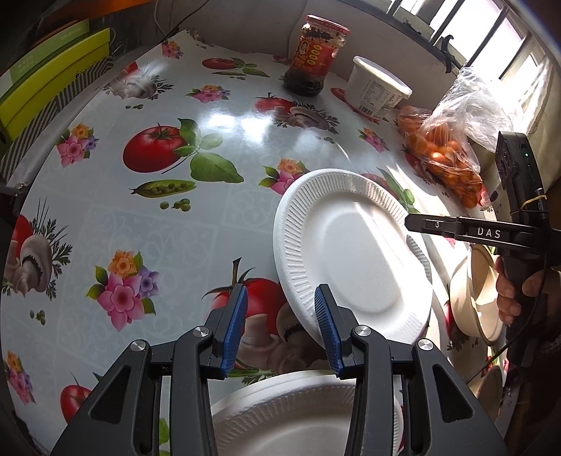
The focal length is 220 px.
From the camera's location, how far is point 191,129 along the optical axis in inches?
7.73

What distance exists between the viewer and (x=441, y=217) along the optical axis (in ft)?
0.534

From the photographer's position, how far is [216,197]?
0.170 m

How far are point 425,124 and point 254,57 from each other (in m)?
0.364

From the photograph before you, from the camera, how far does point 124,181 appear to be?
151mm

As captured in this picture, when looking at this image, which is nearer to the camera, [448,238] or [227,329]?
[227,329]

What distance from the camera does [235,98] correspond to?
0.241 m

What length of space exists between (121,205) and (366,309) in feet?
0.715

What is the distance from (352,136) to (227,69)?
244 millimetres

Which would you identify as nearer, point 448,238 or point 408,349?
point 408,349

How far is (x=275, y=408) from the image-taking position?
0.100 m

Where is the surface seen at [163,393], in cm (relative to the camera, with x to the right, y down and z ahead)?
(-7.7, 10.6, 10.0)

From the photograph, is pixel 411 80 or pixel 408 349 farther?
pixel 411 80

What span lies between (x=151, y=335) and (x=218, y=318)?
0.069 meters

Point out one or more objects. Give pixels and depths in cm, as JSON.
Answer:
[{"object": "white foam plate", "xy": [350, 255], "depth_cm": 17.3}, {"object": "vegetable-print tablecloth", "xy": [182, 116], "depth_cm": 20.2}]

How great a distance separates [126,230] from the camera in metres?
0.136

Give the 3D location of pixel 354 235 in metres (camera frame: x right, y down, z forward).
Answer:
(0.067, 0.000, 0.184)

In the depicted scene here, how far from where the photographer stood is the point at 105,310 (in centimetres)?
10.8
